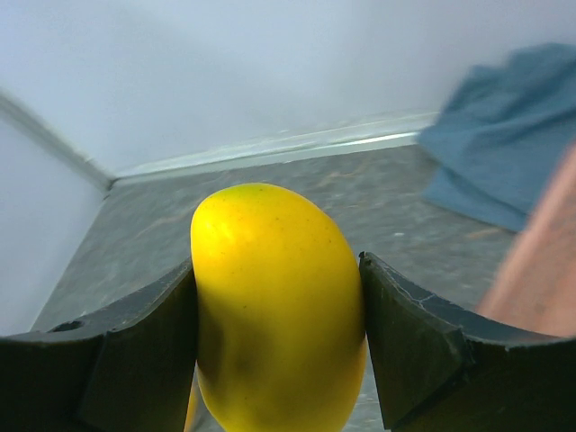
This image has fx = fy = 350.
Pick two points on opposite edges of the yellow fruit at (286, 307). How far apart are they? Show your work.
Actual size ~ 5.5 cm
Edges: (199, 312), (362, 304)
Size in the image = sqrt((362 - 199)**2 + (312 - 304)**2) = 163 px
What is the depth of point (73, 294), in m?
0.715
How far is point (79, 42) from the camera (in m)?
0.592
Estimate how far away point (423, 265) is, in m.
0.426
